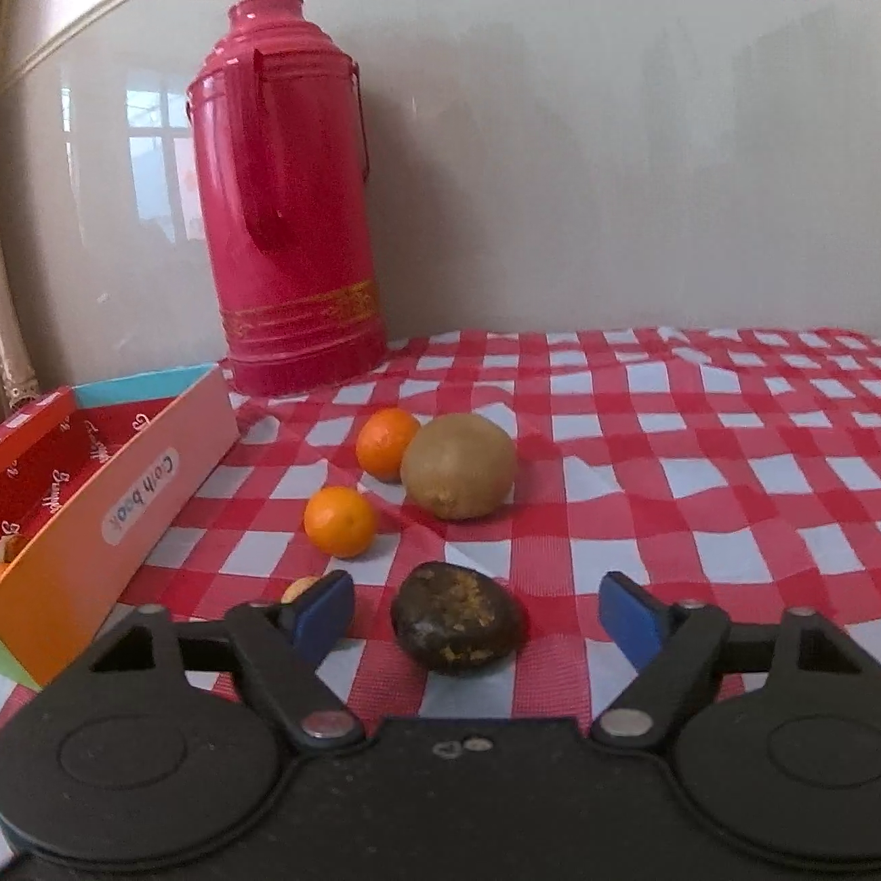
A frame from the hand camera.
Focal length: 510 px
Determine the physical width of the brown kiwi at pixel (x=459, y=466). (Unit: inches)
Around 2.1 in across.
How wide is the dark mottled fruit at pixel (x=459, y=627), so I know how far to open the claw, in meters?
Just about 0.045 m.
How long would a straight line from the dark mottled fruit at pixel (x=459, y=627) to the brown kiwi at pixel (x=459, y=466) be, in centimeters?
Close to 8.4 cm.
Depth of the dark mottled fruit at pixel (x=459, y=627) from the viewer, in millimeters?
Looks like 147 mm.
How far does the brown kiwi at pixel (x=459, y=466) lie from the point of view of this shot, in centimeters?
Roughly 21.7 cm from the viewpoint.
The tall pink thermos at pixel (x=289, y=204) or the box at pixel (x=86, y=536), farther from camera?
The tall pink thermos, by depth.
